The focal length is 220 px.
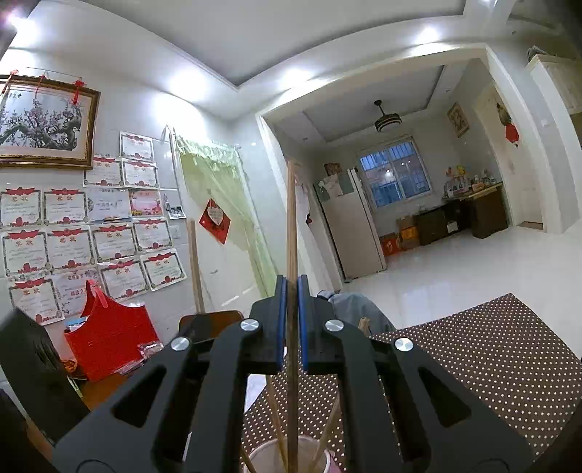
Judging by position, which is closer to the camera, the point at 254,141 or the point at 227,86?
the point at 227,86

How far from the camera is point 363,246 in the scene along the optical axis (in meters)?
3.454

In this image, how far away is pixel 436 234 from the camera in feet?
11.841

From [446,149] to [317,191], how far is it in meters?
2.874

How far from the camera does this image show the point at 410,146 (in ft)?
12.905

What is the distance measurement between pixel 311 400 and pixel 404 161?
4.615 m

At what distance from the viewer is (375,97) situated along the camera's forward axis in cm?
292.0

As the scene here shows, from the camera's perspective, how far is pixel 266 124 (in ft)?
7.679

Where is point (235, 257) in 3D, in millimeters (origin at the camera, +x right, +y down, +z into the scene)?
(-514, 287, 2003)

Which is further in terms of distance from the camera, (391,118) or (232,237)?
(391,118)

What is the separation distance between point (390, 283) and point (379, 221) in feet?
6.159

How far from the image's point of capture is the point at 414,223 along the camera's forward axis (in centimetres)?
391.6

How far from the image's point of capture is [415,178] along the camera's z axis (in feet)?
12.997

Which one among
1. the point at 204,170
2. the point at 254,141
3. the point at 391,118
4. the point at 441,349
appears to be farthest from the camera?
the point at 391,118

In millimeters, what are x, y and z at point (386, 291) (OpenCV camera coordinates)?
(1137, 796, 2473)

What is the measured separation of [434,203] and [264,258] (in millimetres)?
3546

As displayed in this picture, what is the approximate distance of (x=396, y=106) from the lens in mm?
3273
